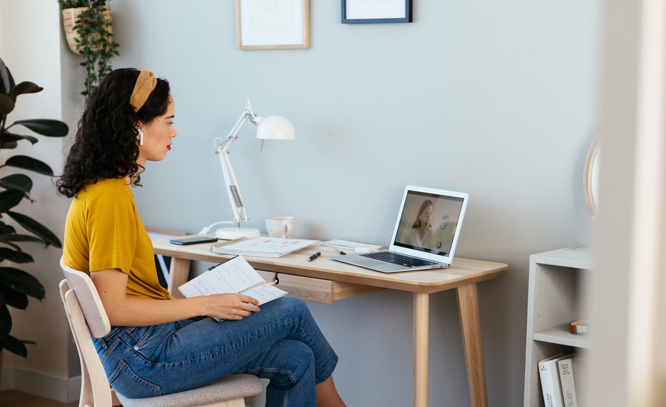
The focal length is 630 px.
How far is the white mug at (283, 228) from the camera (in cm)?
244.3
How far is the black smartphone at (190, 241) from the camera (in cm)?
243.2
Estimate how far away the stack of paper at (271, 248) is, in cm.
219.1
